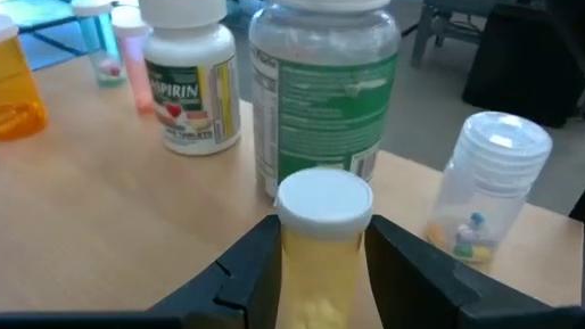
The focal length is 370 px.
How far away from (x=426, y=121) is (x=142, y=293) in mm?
2202

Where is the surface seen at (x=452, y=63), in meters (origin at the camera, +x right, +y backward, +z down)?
(1.242, -2.854, -0.786)

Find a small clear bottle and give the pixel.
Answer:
(489,186)

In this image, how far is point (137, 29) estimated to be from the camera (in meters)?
0.23

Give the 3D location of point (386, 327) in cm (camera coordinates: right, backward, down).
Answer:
(2.3, -8.8, 3.9)

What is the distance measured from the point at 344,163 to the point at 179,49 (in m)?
0.10

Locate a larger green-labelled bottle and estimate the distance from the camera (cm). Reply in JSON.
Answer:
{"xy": [322, 83], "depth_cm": 13.8}

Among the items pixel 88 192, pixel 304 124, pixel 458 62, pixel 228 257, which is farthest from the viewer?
pixel 458 62

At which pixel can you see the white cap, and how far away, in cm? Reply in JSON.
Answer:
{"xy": [326, 197], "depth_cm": 10.2}

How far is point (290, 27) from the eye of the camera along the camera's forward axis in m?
0.14

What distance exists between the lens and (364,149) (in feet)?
0.53

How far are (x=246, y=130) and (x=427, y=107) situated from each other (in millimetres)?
2239

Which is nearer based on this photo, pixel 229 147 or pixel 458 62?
pixel 229 147

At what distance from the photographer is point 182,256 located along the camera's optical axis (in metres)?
0.17

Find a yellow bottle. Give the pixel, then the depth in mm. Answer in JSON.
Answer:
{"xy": [322, 277], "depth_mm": 109}

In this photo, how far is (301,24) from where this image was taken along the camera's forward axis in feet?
0.44

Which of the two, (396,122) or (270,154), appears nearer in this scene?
(270,154)

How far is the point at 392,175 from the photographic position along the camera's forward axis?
218mm

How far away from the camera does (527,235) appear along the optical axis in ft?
0.59

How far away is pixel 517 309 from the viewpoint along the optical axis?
0.06m

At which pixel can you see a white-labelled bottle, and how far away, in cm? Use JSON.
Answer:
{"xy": [196, 66], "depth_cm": 19.0}

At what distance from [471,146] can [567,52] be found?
7.600 feet
